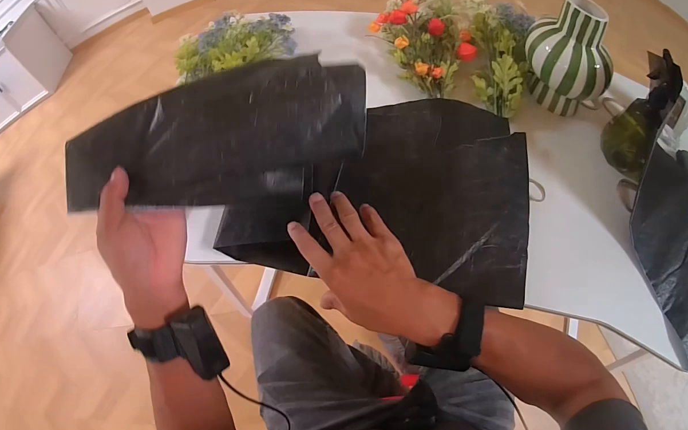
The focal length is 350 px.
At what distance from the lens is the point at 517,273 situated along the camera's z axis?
14.56 inches

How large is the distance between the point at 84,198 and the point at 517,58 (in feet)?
1.972

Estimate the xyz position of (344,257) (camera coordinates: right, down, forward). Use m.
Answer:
(0.000, 0.041, 0.344)

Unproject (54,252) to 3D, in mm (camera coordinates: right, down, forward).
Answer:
(-1569, 146, 1433)

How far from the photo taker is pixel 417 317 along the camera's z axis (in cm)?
30.7

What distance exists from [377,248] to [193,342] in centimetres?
19.3

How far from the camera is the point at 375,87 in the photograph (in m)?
0.555

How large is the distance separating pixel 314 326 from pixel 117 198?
1.415 ft

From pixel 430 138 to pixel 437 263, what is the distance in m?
0.170

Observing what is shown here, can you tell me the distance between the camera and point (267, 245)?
43.0 cm

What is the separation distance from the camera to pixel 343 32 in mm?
639

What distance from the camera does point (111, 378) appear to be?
3.594 ft

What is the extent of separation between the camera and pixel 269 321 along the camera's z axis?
576 mm

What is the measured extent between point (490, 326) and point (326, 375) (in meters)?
0.313

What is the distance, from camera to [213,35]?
60.3cm

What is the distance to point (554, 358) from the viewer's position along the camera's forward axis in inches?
10.14

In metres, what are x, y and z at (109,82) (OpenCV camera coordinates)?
(-1.619, -1.013, 1.983)

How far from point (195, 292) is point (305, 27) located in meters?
0.885
